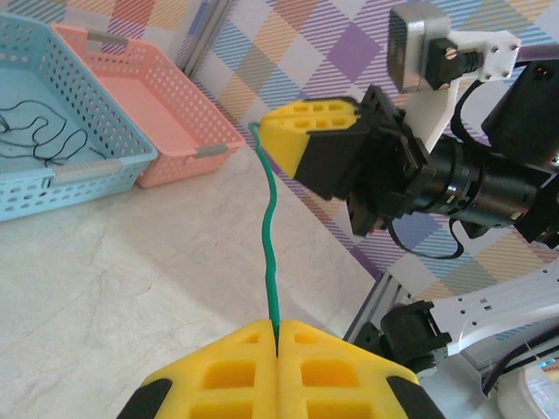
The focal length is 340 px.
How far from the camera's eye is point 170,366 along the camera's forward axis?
6.8 centimetres

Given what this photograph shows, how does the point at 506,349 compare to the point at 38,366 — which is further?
the point at 506,349

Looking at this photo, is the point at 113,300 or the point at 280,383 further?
the point at 113,300

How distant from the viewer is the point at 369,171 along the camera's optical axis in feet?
0.754

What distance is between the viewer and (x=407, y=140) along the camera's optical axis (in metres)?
0.216

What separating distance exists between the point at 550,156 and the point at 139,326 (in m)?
0.398

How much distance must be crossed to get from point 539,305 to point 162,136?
0.628 meters

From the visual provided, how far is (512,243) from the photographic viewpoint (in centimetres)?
67.0

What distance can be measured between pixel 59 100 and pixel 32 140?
107mm

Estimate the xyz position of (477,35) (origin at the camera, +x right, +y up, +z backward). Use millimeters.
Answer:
(105, 91, -176)

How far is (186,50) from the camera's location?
2.893 ft

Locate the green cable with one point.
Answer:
[269, 253]

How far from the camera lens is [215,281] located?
0.482m

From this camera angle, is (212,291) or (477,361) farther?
(477,361)

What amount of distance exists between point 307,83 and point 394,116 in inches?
23.88

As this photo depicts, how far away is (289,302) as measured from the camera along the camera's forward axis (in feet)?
1.779

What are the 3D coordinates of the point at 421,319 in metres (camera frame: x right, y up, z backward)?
(0.196, -0.145, -0.454)

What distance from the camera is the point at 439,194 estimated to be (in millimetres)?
237
